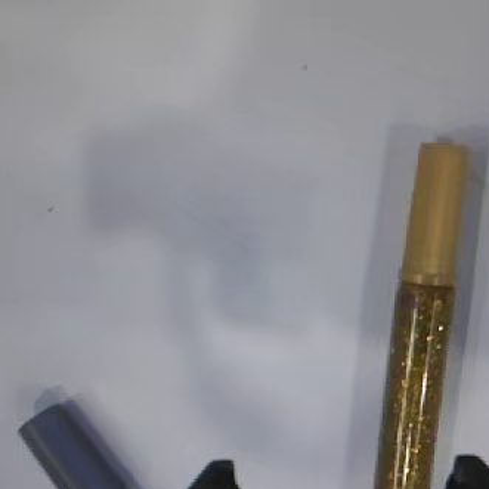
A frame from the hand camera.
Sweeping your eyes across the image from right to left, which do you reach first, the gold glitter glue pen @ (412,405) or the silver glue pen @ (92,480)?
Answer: the gold glitter glue pen
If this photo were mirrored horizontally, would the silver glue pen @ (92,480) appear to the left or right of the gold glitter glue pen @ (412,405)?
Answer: right
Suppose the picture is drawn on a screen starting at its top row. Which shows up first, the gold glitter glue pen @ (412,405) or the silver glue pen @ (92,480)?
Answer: the gold glitter glue pen
